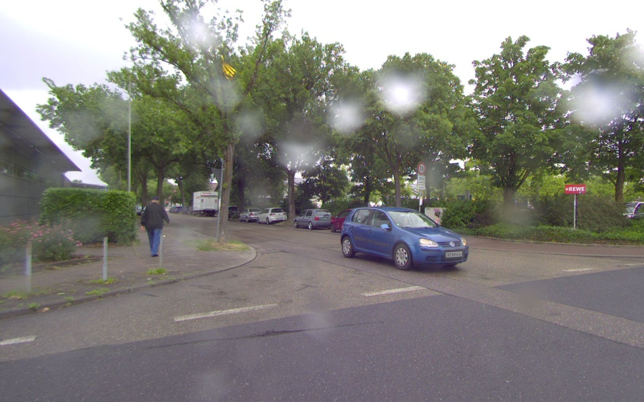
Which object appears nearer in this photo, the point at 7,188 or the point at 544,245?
the point at 544,245

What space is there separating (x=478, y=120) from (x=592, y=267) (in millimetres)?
11193

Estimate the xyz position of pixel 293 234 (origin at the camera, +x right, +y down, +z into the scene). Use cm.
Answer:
(-137, 155, 1915)

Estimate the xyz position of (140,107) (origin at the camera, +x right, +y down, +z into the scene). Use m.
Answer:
(-11.28, -5.63, 24.94)

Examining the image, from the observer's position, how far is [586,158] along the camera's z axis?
66.4 ft

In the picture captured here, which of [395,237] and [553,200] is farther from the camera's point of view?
[553,200]

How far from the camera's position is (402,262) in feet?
30.3

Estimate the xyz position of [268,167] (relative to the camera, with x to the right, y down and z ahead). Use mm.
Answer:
(-5793, -3559, 42966)

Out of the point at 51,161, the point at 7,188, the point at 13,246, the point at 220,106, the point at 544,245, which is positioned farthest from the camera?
the point at 51,161

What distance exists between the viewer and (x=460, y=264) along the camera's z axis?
952 centimetres

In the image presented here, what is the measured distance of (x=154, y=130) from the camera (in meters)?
29.3

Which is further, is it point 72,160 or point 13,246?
point 72,160

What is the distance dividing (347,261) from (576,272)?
210 inches

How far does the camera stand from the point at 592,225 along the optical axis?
1687cm

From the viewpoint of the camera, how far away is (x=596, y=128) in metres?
21.5

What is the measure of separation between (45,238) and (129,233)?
205 inches

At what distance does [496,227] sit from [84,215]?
1700 centimetres

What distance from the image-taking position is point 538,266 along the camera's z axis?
9.34m

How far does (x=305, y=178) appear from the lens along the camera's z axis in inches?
1527

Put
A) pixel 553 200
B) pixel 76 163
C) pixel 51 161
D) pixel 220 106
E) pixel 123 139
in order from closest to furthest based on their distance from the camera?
pixel 220 106 < pixel 553 200 < pixel 123 139 < pixel 51 161 < pixel 76 163

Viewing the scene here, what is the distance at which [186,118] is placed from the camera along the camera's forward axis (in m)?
14.3

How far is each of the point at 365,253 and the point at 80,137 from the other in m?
25.8

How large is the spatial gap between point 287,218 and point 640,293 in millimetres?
27052
